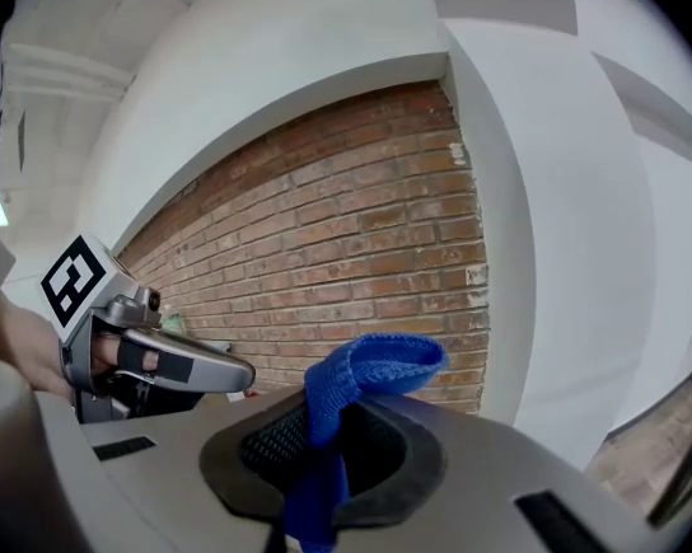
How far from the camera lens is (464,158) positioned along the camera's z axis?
41.5 centimetres

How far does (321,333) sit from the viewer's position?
23.12 inches

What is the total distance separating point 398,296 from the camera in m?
0.512

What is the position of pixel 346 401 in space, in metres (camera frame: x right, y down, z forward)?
(0.001, 0.053, 0.073)

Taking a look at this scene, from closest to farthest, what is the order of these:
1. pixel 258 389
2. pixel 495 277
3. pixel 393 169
pixel 495 277 < pixel 393 169 < pixel 258 389

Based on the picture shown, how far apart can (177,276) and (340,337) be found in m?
0.864

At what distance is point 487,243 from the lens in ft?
1.381

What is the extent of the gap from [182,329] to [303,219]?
834mm

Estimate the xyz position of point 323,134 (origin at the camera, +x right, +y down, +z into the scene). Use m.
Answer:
(-0.057, -0.415, 0.492)

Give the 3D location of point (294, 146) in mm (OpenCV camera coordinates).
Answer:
(-149, -399, 518)

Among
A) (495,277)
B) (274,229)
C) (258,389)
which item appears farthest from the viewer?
(258,389)

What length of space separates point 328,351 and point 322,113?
736mm

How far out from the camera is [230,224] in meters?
0.619

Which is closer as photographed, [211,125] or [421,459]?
[421,459]

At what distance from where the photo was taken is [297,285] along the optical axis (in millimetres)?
583

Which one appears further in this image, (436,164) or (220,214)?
(220,214)

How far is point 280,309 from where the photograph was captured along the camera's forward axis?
24.18 inches

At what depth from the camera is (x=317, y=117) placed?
48.7cm

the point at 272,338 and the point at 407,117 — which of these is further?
the point at 272,338

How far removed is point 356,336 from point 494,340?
381 millimetres

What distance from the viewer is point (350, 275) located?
21.02 inches

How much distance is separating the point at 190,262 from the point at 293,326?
58.7cm

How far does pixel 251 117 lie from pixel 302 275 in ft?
1.563
